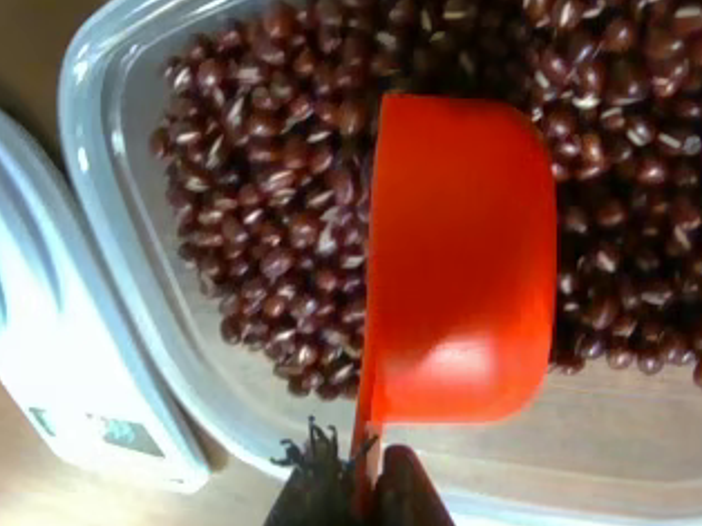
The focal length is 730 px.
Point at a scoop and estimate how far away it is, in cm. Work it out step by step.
Location: (463, 191)
Edges: (450, 421), (472, 101)
Size in pixels = sqrt((472 - 450)^2 + (421 - 101)^2) = 321 px
True size: about 5.4 cm
Depth = focal length * true size / size in pixels = 730 * 5.4 / 321 = 12.3 cm
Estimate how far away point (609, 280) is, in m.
0.14
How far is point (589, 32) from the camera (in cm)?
12.3
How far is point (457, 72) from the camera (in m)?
0.14
